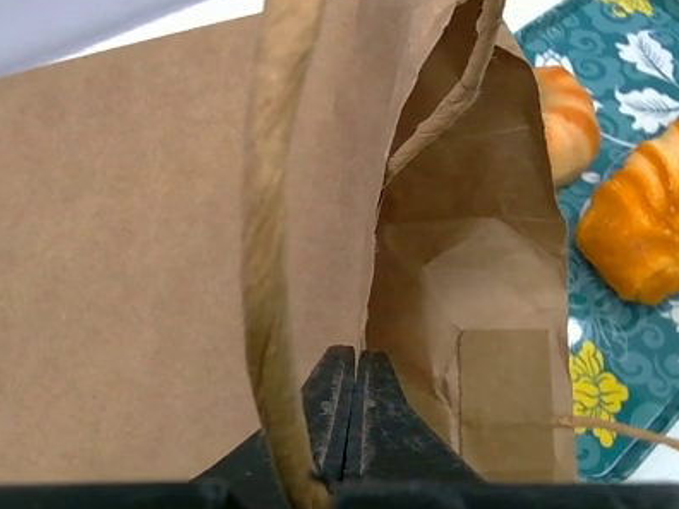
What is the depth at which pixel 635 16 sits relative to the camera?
0.549 m

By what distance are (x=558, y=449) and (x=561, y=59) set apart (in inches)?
14.18

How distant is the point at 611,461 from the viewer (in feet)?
1.197

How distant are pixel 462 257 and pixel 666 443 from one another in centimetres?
20.3

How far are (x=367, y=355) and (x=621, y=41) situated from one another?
493 millimetres

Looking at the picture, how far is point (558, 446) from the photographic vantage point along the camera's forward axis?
255 millimetres

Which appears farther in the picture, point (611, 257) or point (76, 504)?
point (611, 257)

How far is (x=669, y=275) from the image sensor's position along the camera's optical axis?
38.9 cm

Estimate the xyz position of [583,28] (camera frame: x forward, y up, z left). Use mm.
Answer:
(538, 183, -198)

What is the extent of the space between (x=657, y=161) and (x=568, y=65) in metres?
0.127

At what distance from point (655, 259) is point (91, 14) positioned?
0.414 m

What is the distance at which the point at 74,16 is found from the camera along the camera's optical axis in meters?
0.484

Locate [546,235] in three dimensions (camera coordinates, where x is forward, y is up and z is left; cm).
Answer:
(26.9, 0.8, -8.4)

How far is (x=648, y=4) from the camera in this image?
1.830ft

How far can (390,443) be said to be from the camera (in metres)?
0.090

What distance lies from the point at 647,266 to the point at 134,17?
0.400 m

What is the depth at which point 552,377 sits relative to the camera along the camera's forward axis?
265mm

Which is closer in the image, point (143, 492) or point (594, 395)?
point (143, 492)

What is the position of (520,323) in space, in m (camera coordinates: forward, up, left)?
(0.269, -0.028, -0.074)

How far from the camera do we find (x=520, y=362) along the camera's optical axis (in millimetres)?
265
